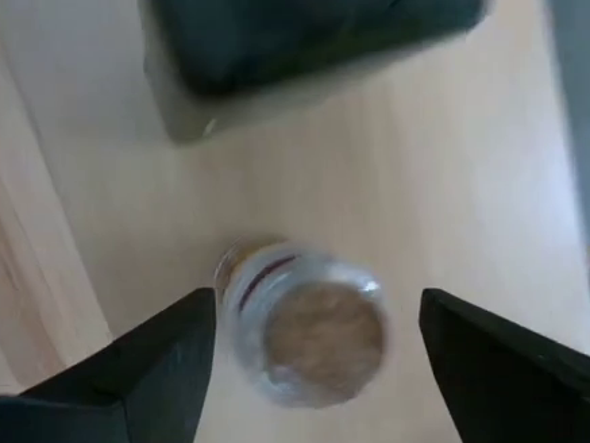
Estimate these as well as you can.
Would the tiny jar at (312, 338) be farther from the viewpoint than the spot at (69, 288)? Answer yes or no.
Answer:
no
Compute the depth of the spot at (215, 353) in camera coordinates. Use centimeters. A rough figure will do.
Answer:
Maybe 15 cm.
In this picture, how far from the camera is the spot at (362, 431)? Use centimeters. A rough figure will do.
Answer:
17 cm, roughly.
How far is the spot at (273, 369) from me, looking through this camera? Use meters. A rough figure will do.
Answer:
That's 0.10 m.
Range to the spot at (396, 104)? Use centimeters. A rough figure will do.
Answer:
16 cm.
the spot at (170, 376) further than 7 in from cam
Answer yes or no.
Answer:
no
